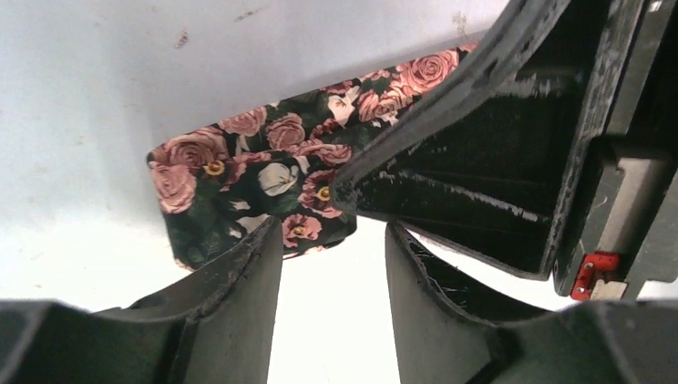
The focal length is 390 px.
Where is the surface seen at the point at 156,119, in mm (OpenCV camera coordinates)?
(-80, -31, 169)

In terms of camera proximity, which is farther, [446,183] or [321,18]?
[321,18]

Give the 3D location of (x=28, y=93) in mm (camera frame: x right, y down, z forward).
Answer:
(-120, -38, 149)

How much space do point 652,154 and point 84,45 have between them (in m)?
0.19

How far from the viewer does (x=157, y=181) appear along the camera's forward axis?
0.541ft

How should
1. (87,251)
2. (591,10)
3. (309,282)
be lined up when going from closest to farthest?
(591,10), (87,251), (309,282)

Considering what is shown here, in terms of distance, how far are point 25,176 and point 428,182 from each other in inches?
6.16

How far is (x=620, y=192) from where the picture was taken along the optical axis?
0.09 m

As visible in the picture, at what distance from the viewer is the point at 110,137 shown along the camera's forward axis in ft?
0.54

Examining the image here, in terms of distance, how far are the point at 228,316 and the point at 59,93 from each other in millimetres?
133

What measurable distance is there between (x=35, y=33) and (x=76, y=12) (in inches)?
0.65

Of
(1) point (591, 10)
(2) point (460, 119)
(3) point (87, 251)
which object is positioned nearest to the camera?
(1) point (591, 10)

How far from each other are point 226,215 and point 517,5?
0.13m

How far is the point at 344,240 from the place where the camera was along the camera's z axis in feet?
0.72

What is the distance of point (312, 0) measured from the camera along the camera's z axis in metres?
0.19

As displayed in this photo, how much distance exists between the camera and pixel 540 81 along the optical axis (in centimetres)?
9.4

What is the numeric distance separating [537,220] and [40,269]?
0.19 meters

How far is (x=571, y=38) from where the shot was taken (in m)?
0.09

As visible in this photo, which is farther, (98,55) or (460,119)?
(98,55)

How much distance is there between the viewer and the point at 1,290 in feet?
0.52

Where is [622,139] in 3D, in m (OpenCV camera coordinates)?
(0.067, -0.012, 0.092)

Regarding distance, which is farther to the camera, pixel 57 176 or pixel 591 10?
pixel 57 176

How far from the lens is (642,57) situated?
0.08 m
